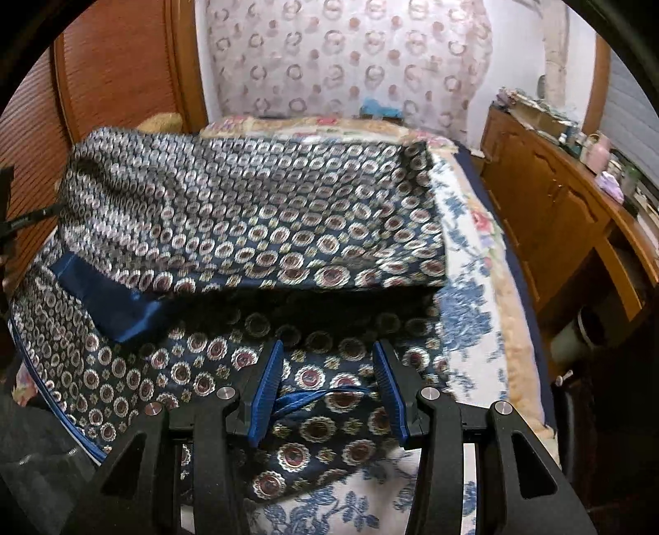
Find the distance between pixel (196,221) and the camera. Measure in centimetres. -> 24.3
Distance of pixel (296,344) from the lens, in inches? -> 6.5
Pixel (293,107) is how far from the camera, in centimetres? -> 179.5
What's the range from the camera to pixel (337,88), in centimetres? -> 162.4
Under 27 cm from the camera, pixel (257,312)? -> Yes.
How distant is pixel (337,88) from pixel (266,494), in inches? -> 89.6
